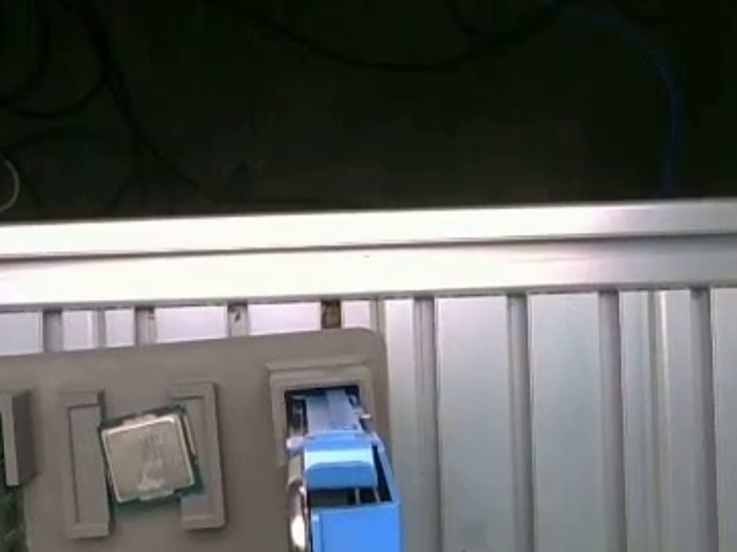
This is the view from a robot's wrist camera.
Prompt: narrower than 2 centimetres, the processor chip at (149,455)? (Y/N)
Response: N

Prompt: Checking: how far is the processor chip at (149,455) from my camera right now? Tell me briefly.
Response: In this image, the depth of the processor chip at (149,455) is roughly 32.1 centimetres.

